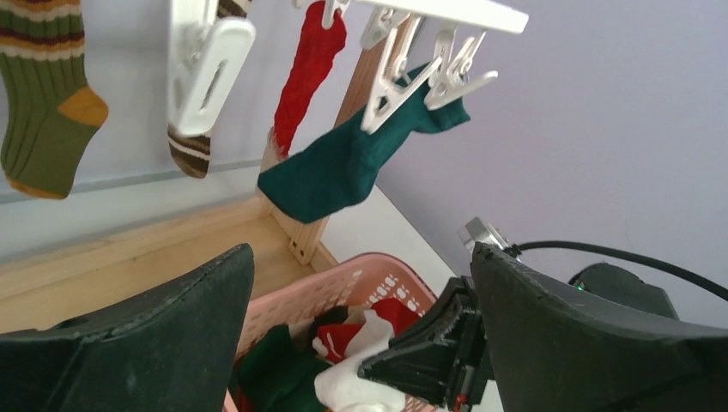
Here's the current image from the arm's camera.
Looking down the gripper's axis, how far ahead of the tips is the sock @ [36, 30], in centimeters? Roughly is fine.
24 cm.

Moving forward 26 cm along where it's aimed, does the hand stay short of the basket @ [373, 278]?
No.

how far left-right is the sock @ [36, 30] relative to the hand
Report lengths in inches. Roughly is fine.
11 in left.

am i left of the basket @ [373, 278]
Yes.

